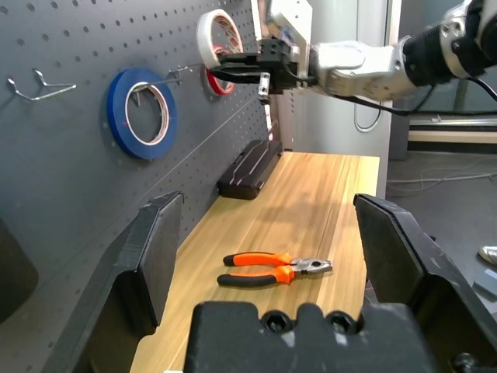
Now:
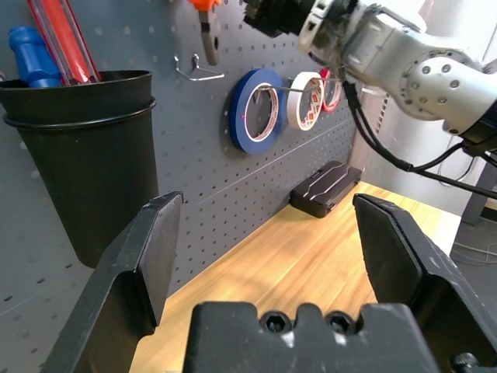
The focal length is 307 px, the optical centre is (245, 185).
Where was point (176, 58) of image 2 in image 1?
[11, 81]
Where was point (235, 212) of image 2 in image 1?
hidden
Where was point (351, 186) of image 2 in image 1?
[275, 160]
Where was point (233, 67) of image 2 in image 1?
[95, 75]
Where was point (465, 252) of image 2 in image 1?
[403, 186]
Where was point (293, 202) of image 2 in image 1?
[223, 192]
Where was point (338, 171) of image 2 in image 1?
[260, 148]
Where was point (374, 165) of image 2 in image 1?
[300, 133]
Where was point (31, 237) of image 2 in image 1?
out of view
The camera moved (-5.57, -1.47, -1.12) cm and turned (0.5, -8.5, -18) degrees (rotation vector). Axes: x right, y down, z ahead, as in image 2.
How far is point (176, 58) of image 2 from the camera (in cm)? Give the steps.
Same point in image 1: (11, 81)
Lens distortion: small
With the camera's turn undone = (11, 81) rotated by (-0.5, 8.5, 18) degrees = (114, 38)
Disparity in x = 114 − 176 = -62 px
Pixels from centre = 114 − 245 = -131 px
Depth = (focal length × move right − pixels from centre × move ahead) ÷ disparity = (307 × (-5.57) − (-131) × (-1.12)) ÷ (-62) = (-1709.99 − 146.72) ÷ (-62) = -1856.71 ÷ (-62) = 29.9 cm
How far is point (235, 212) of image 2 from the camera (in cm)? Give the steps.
Same point in image 1: hidden, so can't triangulate
Depth ≈ 47.9 cm
